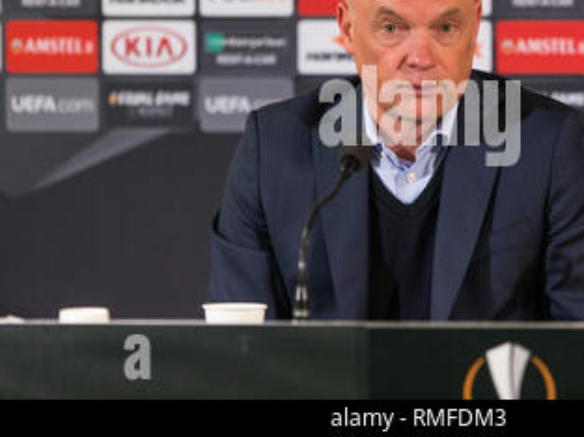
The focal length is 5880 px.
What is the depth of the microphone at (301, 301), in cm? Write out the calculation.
Edge pixels: (360, 144), (292, 318)
True span parallel to the image plane: about 19.5 cm
Apparent span = sqrt((360 - 292)^2 + (318 - 144)^2) = 187 px
Distance from the camera = focal length * true span / apparent span = 5880 * 19.5 / 187 = 613.2 cm
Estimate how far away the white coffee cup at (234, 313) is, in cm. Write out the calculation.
Edge pixels: (203, 313), (266, 313)
True span parallel to the image plane: about 6.4 cm
Apparent span = 266 - 203 = 63 px
Distance from the camera = focal length * true span / apparent span = 5880 * 6.4 / 63 = 597.3 cm
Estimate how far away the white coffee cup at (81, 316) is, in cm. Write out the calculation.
Edge pixels: (58, 315), (110, 315)
True span parallel to the image plane: about 5.4 cm
Apparent span = 110 - 58 = 52 px
Distance from the camera = focal length * true span / apparent span = 5880 * 5.4 / 52 = 610.6 cm
